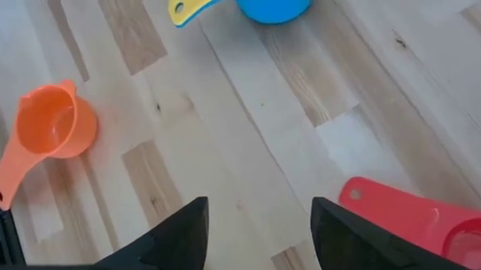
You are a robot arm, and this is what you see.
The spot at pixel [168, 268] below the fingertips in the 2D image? yes
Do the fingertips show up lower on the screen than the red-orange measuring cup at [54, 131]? yes
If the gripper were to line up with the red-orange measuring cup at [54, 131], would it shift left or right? left
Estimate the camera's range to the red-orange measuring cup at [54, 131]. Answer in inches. 12.0 inches
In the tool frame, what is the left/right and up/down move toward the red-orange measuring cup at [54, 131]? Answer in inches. 8.0 inches to the left / 0.8 inches down
